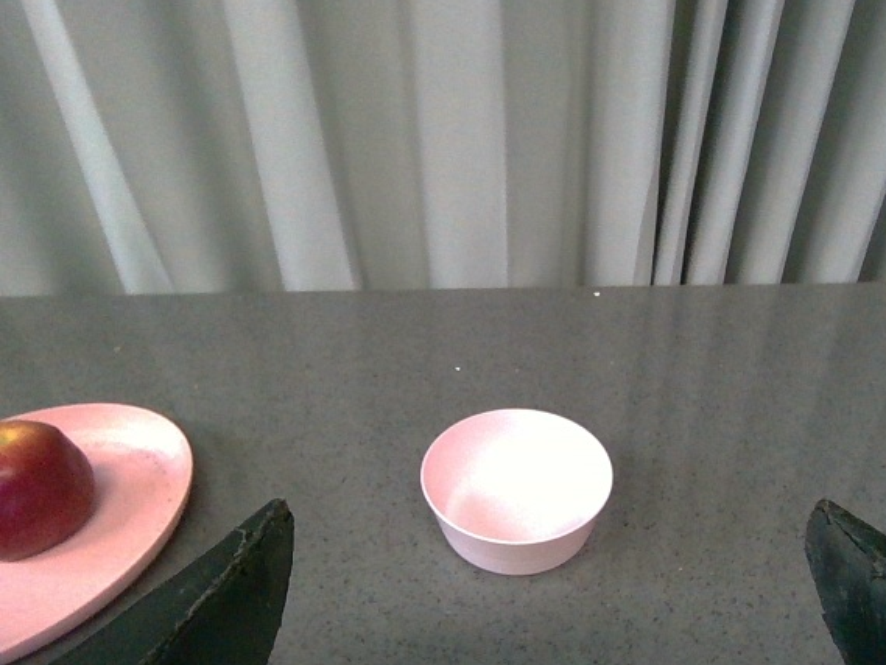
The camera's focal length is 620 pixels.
**Question:** Find the depth of the apple.
**Answer:** 14.8 inches

**Question:** need width of the bowl
**Answer:** 4.8 inches

**Question:** Along the viewing direction, how far away is the bowl?
**Answer:** 17.5 inches

**Question:** From the apple @ (39, 488), how far is the bowl @ (517, 488)?
**Answer:** 11.9 inches

